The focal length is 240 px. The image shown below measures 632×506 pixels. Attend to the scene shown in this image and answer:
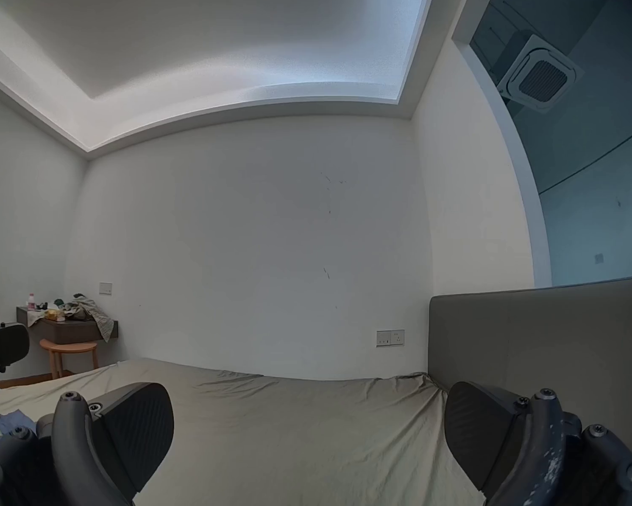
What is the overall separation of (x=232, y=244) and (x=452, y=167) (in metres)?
1.407

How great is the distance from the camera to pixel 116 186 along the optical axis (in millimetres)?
1665

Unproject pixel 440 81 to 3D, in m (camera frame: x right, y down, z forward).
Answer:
(0.754, -1.051, 1.101)

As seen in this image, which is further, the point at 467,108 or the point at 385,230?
the point at 385,230

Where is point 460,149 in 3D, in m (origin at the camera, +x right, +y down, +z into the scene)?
(0.750, -0.544, 1.039)

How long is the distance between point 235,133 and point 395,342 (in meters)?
1.894

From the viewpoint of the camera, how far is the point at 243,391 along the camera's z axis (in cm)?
106.3

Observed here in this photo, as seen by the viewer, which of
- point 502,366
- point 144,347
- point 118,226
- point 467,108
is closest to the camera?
point 502,366

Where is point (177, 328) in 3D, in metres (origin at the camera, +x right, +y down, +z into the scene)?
(-0.946, 0.507, 1.410)

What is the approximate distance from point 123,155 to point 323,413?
2.670 m

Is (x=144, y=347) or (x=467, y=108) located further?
(x=144, y=347)

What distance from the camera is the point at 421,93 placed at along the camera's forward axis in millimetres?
1378

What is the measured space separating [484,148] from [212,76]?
206.7 centimetres

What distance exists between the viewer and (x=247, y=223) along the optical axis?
1534mm

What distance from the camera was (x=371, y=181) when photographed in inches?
61.69

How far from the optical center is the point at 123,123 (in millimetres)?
1747

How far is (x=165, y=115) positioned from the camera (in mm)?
1706

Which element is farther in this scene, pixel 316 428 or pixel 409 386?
pixel 409 386

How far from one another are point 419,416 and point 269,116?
7.020 ft

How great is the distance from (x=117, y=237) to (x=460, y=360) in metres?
2.498

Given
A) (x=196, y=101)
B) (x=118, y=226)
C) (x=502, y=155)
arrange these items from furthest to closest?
1. (x=196, y=101)
2. (x=118, y=226)
3. (x=502, y=155)

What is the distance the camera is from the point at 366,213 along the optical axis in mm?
1522

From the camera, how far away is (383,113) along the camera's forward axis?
1.651 meters
